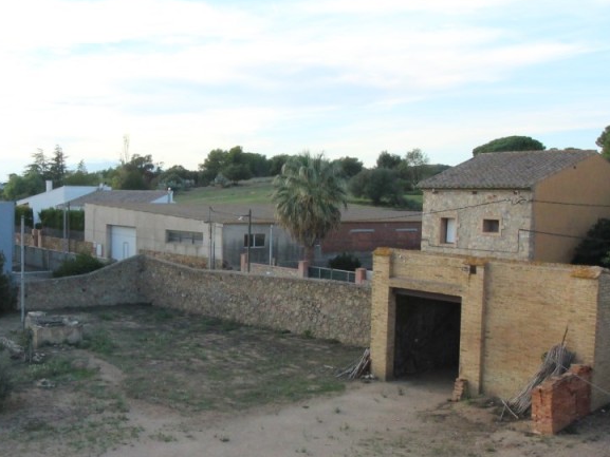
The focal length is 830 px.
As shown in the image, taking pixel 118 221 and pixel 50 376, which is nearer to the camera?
pixel 50 376

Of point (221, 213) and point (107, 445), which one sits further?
point (221, 213)

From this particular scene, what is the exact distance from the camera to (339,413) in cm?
1946

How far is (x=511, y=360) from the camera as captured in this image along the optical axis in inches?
789

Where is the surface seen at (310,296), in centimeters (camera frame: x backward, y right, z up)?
(-2858, 10, -235)

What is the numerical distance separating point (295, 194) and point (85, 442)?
1840 cm

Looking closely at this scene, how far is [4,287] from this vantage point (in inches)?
1250

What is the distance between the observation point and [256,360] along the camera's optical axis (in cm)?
2505

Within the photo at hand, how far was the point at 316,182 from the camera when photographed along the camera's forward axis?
33.3 m

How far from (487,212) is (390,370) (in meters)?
8.33

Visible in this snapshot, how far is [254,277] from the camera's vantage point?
100ft

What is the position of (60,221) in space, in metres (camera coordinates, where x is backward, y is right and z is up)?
(-53.86, -16.40, 0.53)

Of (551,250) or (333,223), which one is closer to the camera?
(551,250)

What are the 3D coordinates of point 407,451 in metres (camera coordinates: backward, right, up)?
(-16.75, 2.02, -4.50)

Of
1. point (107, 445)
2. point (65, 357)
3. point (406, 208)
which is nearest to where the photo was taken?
point (107, 445)

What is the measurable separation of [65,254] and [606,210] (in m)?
26.2

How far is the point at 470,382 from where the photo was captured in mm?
20555

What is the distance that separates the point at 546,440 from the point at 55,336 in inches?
615

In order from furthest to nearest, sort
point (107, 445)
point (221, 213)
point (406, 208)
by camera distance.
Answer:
point (406, 208), point (221, 213), point (107, 445)

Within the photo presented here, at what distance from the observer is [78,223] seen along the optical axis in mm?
53498

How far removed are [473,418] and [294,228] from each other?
15955 millimetres

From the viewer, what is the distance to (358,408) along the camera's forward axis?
1990 cm

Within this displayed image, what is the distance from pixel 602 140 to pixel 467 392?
36.2 meters
